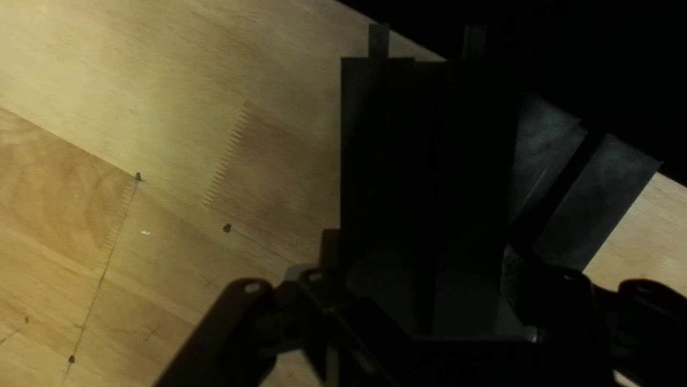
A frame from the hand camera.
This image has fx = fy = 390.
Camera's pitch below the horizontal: 76 deg
